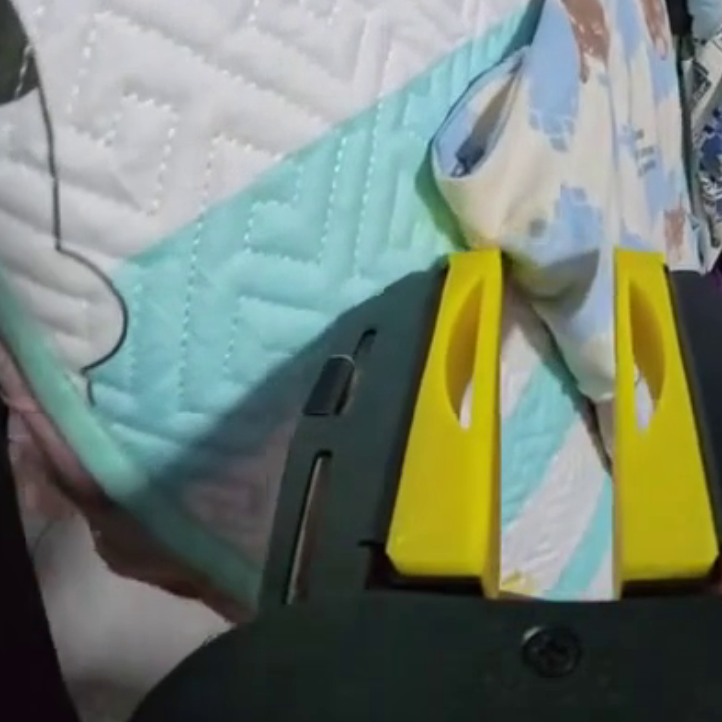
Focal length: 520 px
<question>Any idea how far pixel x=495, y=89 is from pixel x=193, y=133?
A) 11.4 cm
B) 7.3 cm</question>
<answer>A</answer>
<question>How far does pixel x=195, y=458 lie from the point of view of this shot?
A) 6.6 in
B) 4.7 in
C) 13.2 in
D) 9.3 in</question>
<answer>A</answer>
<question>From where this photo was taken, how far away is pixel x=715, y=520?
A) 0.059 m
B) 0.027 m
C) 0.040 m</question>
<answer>A</answer>
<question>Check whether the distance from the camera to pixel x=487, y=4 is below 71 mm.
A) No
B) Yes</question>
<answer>A</answer>
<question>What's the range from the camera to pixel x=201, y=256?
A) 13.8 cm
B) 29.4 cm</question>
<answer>A</answer>
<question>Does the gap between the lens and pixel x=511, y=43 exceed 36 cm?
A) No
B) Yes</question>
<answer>A</answer>
